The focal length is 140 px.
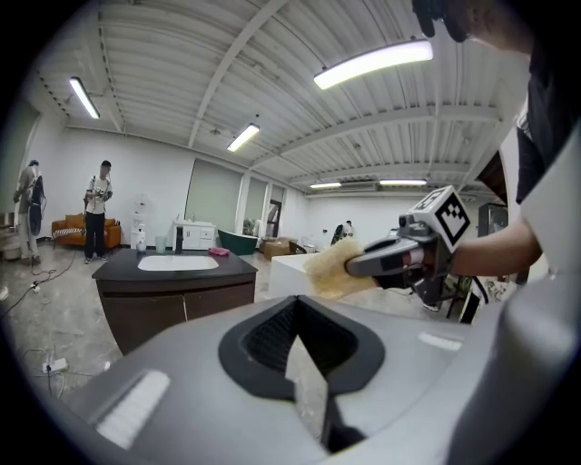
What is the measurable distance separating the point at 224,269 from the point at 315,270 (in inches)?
26.62

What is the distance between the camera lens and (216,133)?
6.731ft

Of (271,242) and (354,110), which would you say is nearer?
(354,110)

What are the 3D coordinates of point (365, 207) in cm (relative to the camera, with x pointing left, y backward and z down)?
(-260.6, -457.1, -87.8)

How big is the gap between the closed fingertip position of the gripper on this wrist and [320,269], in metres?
0.088

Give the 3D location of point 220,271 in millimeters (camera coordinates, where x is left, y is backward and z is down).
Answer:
(386, -661, 208)

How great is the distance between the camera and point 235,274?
68.3cm

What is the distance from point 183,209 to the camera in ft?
10.289

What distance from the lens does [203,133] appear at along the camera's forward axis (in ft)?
8.112

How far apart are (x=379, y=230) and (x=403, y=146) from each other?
276.1 cm

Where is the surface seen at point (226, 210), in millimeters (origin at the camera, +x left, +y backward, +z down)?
(2154, -4154, -701)

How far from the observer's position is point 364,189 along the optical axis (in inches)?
168.25

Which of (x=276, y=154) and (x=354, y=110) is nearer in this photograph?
(x=354, y=110)

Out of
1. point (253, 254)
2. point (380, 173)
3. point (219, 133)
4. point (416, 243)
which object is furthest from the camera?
point (253, 254)

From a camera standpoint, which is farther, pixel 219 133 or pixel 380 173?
pixel 380 173

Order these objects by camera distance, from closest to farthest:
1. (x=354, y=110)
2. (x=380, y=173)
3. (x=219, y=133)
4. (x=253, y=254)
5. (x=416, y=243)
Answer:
(x=416, y=243)
(x=354, y=110)
(x=219, y=133)
(x=380, y=173)
(x=253, y=254)

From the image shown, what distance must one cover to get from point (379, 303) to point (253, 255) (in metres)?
3.438

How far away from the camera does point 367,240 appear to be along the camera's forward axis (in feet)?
14.569

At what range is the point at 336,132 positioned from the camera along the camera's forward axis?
6.619ft

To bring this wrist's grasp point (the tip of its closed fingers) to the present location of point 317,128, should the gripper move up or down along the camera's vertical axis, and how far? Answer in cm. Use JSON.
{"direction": "up", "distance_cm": 202.3}

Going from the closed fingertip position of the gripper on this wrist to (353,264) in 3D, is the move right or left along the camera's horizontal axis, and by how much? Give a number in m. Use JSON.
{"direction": "right", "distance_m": 0.076}

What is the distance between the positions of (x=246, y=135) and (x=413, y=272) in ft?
9.545

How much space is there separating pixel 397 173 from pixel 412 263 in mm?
3950

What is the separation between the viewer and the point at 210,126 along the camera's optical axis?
2264 mm

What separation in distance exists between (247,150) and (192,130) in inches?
60.00

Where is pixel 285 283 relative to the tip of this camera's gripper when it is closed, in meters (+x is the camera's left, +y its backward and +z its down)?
(0.102, -1.533, 0.595)

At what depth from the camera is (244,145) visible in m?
3.127
